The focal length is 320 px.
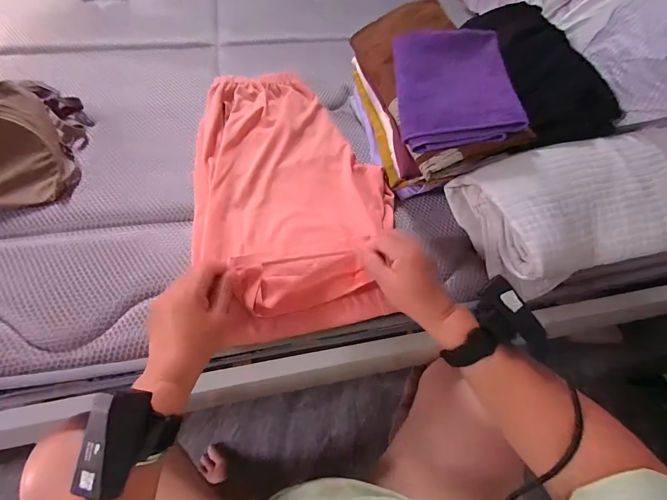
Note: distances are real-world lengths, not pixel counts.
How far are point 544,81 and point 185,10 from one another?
2.396 ft

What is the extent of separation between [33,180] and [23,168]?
0.020 metres

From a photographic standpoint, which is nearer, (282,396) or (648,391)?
(648,391)

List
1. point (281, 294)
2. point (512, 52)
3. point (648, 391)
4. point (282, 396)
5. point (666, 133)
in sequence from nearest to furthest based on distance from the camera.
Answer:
point (281, 294), point (666, 133), point (512, 52), point (648, 391), point (282, 396)

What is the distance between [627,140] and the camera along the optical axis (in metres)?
0.402

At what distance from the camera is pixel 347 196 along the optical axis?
449 millimetres

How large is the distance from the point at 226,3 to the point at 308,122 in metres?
0.465

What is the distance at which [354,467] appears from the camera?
734 mm

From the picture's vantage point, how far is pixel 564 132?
45.5 cm

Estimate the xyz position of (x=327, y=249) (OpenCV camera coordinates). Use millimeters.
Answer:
(-7, 0, 410)

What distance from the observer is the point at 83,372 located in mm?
359

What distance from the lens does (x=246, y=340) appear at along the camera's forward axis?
36.3 centimetres

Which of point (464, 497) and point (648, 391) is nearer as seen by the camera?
point (464, 497)

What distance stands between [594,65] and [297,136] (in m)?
0.414

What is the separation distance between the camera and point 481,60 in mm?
393

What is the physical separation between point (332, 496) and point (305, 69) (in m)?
0.698

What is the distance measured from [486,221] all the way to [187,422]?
782 mm

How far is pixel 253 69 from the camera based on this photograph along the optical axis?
0.627 metres

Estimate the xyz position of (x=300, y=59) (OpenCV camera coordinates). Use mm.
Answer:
(-65, -374, 617)

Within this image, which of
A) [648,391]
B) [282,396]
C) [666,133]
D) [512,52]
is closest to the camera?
[666,133]

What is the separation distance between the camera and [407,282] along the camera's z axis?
1.071ft

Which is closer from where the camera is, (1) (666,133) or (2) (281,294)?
(2) (281,294)

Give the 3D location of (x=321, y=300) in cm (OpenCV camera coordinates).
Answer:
(-1.5, 6.0, 37.7)
